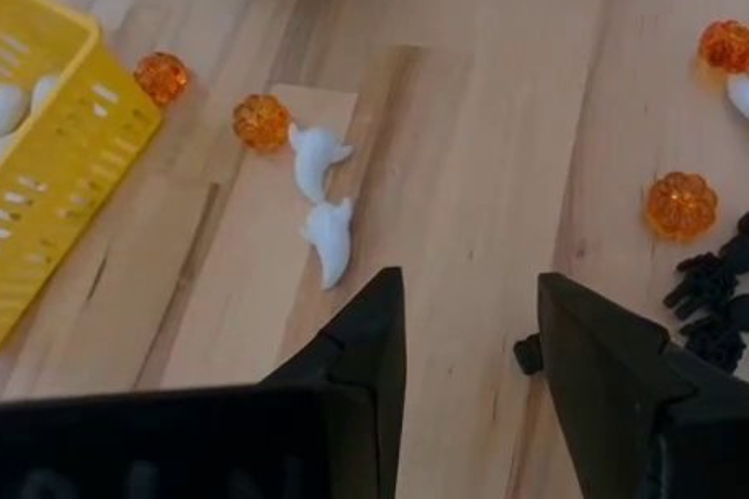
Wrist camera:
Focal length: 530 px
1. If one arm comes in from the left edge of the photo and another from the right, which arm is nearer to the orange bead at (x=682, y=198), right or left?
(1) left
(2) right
2
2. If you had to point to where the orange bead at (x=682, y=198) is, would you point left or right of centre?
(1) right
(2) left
1
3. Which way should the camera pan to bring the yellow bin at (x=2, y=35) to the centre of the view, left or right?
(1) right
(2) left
2
